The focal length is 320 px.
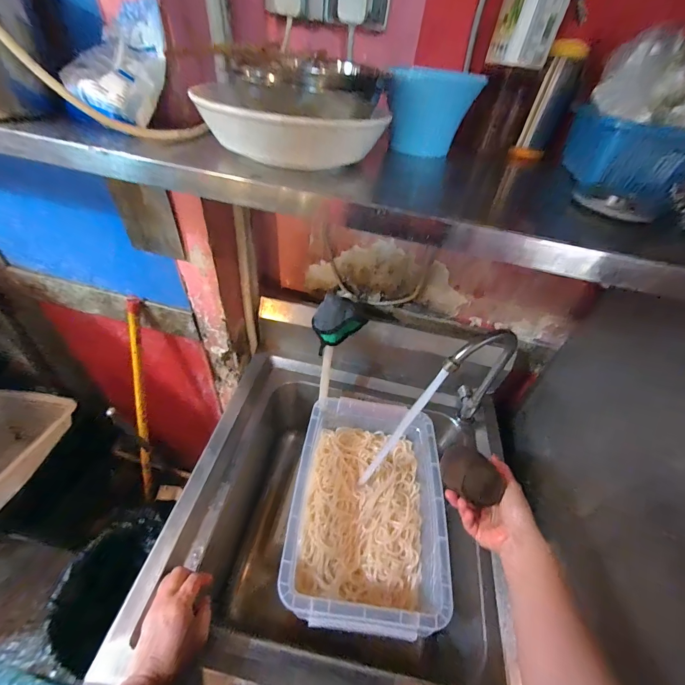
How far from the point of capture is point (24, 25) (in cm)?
32.8

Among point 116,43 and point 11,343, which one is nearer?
point 116,43

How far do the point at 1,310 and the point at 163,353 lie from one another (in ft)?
1.785

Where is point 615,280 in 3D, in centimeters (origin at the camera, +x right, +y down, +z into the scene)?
(45.5, -10.3, 53.2)

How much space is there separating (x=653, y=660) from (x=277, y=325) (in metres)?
0.741

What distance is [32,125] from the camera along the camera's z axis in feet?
1.177

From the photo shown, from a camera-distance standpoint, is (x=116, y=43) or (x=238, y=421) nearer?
(x=116, y=43)

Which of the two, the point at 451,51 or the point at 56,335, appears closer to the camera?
the point at 451,51

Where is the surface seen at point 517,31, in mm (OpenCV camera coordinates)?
(199, -354, 363)

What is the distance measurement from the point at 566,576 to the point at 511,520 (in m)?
0.176

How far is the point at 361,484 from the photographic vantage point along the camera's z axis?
64.6 centimetres

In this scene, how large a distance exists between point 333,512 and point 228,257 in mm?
526

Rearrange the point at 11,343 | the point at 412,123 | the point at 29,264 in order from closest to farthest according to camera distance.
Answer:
1. the point at 412,123
2. the point at 29,264
3. the point at 11,343

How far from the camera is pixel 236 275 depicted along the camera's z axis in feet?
2.151

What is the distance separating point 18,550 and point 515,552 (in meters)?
1.519

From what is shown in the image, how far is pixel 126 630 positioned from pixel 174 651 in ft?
0.295

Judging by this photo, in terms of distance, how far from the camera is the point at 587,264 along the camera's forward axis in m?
0.561

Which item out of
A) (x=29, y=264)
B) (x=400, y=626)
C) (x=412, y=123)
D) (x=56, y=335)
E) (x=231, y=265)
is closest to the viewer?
(x=412, y=123)

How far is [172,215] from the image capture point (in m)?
0.529

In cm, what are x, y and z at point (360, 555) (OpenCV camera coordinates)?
(3.3, 38.2, 57.2)

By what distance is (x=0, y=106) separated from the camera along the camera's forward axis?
0.346 metres

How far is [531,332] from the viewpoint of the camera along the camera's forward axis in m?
0.706

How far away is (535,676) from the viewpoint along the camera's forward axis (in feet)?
0.977
